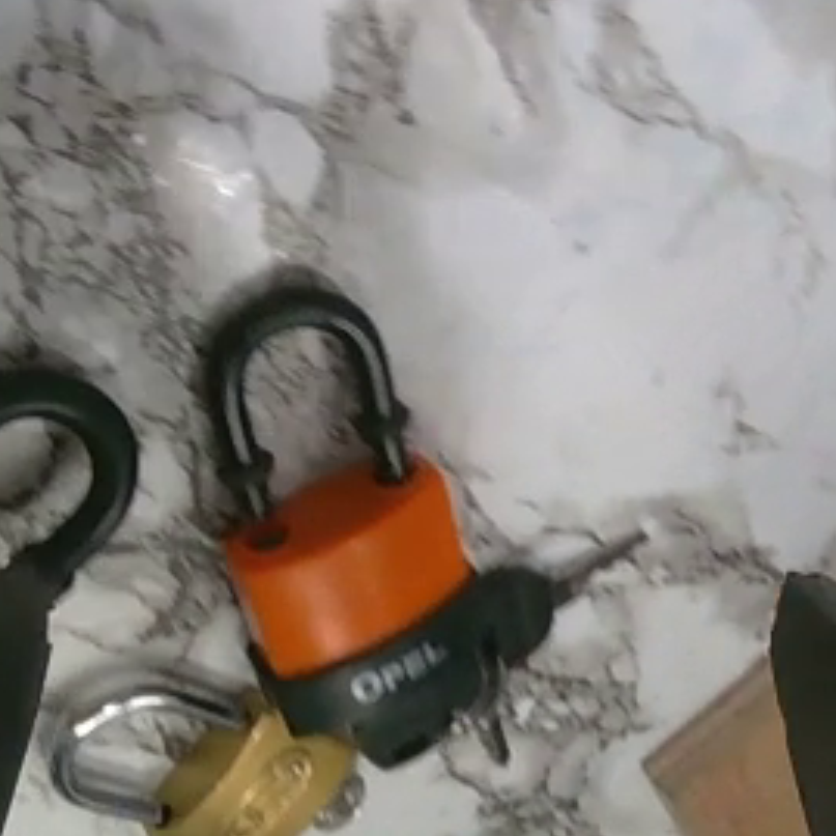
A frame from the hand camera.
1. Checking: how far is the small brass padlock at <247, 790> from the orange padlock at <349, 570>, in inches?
2.4
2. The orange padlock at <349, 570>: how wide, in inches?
1.6
